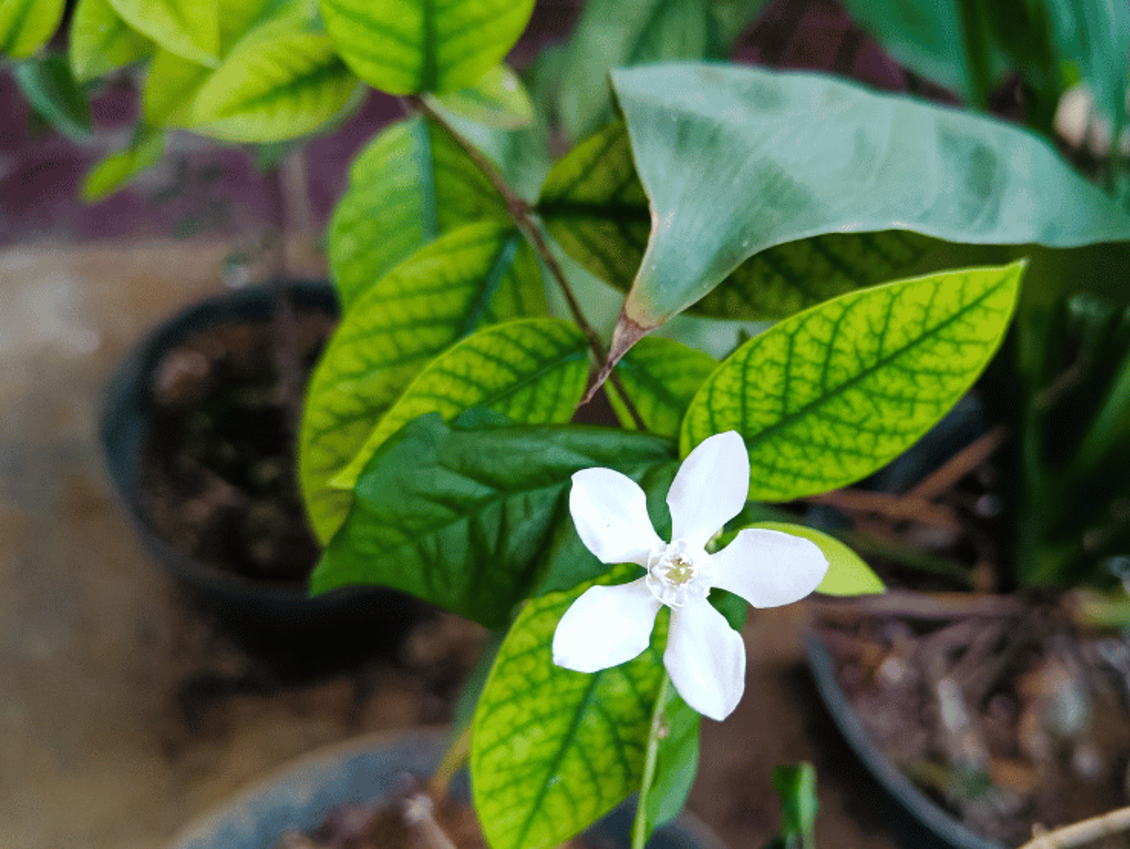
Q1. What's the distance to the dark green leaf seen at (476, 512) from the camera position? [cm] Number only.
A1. 26

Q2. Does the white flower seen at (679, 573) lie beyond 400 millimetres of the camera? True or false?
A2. false

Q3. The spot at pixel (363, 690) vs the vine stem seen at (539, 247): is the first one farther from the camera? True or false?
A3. true

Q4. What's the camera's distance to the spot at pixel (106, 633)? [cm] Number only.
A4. 69

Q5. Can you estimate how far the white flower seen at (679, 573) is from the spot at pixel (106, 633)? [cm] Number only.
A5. 55

